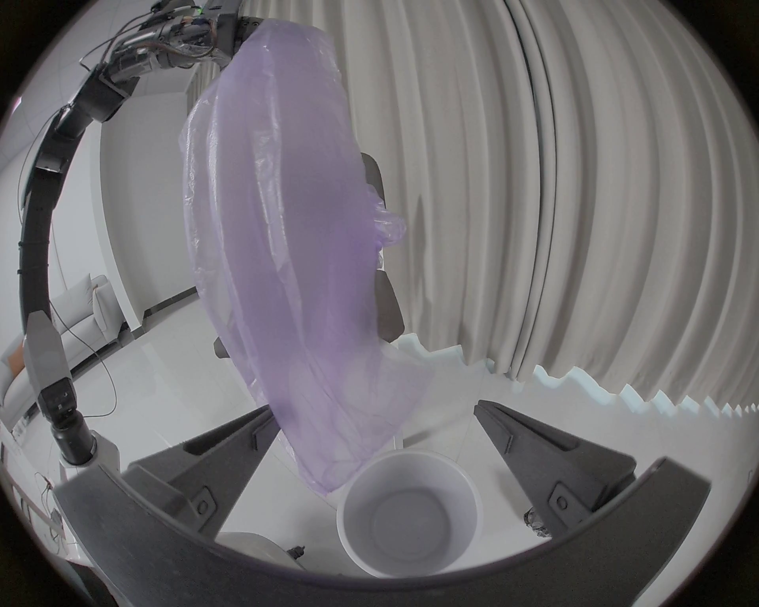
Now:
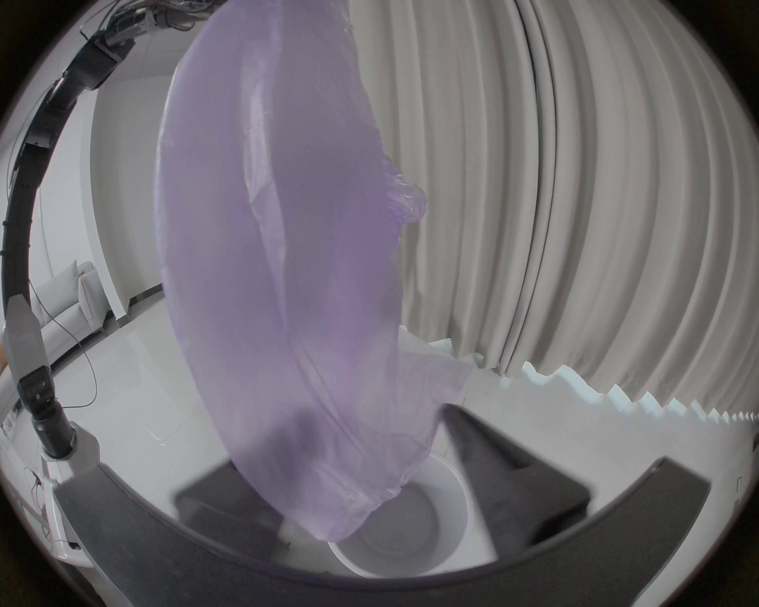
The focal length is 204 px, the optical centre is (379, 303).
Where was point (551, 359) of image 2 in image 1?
[562, 362]
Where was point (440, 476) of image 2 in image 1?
[450, 480]
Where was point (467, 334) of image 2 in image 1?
[478, 340]
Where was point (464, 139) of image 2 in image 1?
[466, 147]
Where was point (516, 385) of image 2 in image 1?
[528, 388]
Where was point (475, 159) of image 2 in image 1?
[478, 168]
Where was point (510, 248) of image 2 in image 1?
[516, 254]
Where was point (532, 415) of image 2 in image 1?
[543, 418]
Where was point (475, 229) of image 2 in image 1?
[481, 236]
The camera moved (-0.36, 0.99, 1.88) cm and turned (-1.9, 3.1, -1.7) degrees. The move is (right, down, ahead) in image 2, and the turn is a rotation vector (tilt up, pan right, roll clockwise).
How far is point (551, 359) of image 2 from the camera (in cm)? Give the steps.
Same point in image 1: (562, 362)
Lens distortion: too large to triangulate
Depth by eye ≈ 59.9 cm
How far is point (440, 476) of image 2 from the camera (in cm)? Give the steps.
Same point in image 1: (450, 480)
Lens distortion: too large to triangulate
Depth by eye ≈ 29.2 cm
